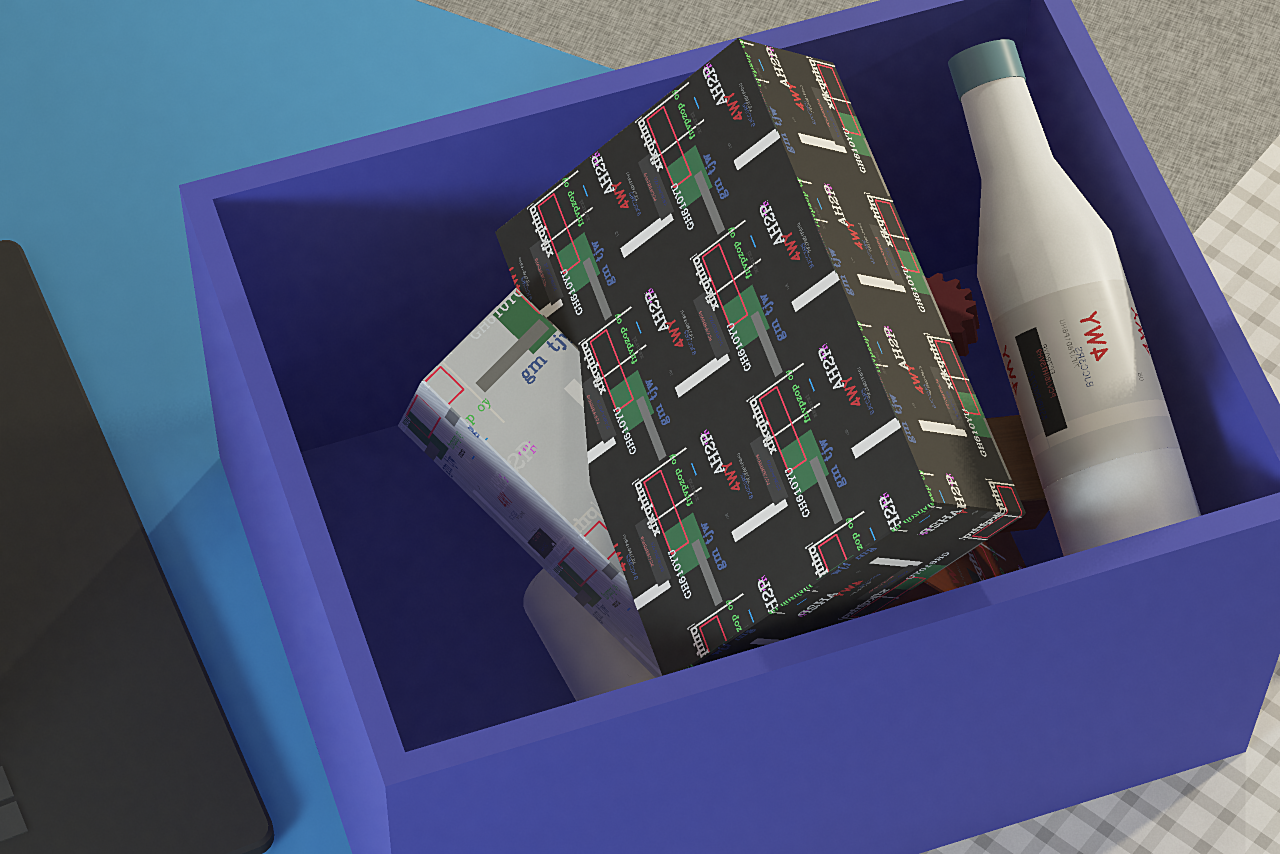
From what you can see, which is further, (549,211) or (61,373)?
(61,373)

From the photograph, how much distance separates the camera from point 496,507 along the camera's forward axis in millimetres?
1588

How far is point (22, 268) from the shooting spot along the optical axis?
1.790 meters

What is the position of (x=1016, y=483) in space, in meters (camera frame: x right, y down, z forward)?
(0.161, 0.024, 1.570)

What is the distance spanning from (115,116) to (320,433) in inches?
8.97

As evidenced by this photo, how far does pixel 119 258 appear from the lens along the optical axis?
180.9 centimetres

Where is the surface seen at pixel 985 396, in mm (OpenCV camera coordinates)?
(166, -15, 1770)

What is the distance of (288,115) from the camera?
185.7 centimetres

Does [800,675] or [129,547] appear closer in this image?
[800,675]

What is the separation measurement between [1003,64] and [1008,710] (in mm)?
276

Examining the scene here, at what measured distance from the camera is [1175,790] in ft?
5.456

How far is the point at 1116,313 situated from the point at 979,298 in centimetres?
26.2

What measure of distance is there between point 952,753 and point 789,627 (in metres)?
0.131

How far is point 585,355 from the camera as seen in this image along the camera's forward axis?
152.8 centimetres

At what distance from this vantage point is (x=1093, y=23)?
10.160ft

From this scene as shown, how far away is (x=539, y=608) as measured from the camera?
5.397 ft

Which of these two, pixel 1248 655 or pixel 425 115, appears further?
pixel 425 115

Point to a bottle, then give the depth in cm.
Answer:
(1066, 324), 153.5 cm
